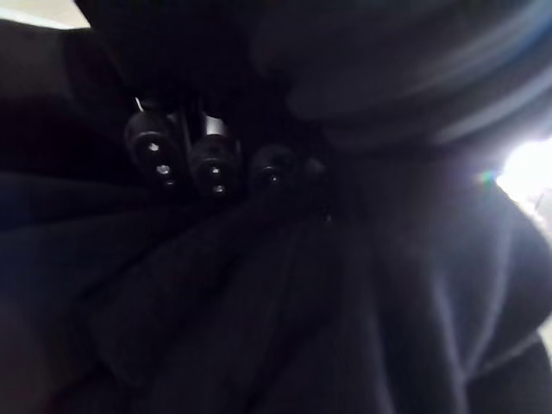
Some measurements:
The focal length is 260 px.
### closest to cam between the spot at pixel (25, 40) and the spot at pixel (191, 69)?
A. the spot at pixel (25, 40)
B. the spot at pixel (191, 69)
B. the spot at pixel (191, 69)

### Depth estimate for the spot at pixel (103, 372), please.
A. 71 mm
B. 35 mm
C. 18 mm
A. 71 mm

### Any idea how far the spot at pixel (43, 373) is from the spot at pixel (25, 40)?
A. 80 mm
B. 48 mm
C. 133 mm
C. 133 mm

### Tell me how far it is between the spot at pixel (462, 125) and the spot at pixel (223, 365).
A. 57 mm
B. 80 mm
B. 80 mm

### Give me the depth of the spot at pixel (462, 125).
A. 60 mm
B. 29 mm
A. 60 mm

